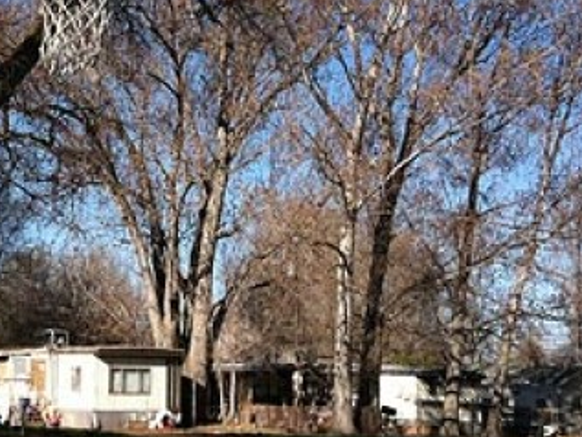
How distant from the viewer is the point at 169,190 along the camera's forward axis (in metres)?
45.8

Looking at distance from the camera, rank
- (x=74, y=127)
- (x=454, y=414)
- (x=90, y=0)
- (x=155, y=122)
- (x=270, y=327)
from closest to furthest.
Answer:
(x=90, y=0)
(x=74, y=127)
(x=155, y=122)
(x=454, y=414)
(x=270, y=327)

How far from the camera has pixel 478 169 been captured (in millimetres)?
42544

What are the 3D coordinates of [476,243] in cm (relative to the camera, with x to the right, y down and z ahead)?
(514, 67, 4243)

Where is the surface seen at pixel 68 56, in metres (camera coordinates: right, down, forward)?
(-1.71, -1.25, 11.35)

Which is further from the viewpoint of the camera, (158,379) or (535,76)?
(158,379)

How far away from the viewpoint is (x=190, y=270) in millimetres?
48413

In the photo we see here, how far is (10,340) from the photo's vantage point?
71999mm

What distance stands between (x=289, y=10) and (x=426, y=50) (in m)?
6.52

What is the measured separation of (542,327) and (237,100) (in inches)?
503

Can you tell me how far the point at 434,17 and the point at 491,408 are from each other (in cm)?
1915

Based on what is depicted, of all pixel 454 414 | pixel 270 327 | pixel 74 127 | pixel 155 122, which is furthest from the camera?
pixel 270 327

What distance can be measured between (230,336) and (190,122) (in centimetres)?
2606

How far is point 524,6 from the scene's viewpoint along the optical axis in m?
42.3

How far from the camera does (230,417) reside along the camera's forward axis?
186ft

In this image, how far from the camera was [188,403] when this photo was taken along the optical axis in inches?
1977

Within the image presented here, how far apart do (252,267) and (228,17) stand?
21532 millimetres

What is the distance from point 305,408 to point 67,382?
9052mm

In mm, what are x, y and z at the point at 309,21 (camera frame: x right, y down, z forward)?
(474, -5061, 38215)

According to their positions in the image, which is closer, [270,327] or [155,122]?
[155,122]

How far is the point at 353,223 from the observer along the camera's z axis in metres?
40.9

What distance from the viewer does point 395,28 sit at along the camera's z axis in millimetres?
40218

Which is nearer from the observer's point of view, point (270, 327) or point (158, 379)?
point (158, 379)
